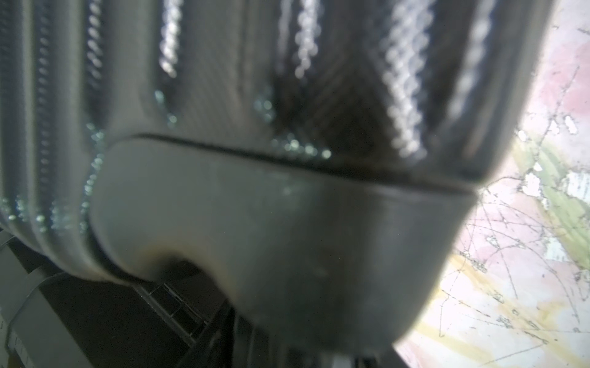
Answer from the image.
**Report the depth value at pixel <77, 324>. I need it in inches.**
6.6 inches.

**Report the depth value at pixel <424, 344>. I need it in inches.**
8.4 inches.

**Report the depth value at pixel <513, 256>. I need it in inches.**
7.2 inches.

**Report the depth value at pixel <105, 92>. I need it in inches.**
2.2 inches.

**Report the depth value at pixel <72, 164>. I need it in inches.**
2.3 inches.

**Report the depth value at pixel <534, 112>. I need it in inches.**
6.9 inches.

